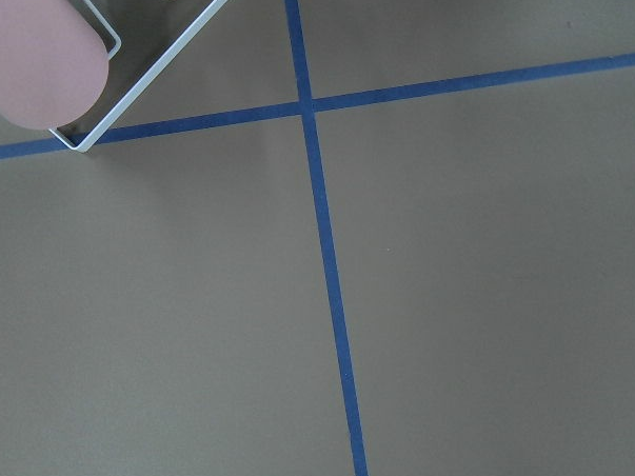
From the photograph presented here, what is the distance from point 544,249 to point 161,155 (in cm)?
29.8

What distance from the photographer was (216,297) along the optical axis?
14.57 inches

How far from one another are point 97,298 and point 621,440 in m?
0.422

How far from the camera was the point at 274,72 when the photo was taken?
36.4 centimetres

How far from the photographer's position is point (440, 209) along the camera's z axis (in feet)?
1.221

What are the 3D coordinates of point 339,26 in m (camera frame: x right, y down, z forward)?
(0.016, -0.156, 0.364)

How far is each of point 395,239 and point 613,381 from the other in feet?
0.672

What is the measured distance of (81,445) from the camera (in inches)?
14.64

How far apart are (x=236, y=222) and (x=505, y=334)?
223 mm

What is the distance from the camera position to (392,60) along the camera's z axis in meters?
0.366

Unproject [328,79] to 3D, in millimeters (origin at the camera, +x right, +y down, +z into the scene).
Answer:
(8, -118, 365)

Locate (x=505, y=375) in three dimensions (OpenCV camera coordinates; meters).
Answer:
(0.146, 0.106, 0.380)

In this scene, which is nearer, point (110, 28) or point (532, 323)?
point (110, 28)

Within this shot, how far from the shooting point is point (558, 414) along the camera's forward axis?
0.382m

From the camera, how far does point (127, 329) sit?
0.369 m

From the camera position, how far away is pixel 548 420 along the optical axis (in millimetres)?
382

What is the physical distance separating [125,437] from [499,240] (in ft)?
1.060

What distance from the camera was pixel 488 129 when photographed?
1.216 ft

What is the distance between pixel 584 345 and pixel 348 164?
231 mm

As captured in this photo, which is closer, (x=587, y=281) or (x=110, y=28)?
(x=110, y=28)
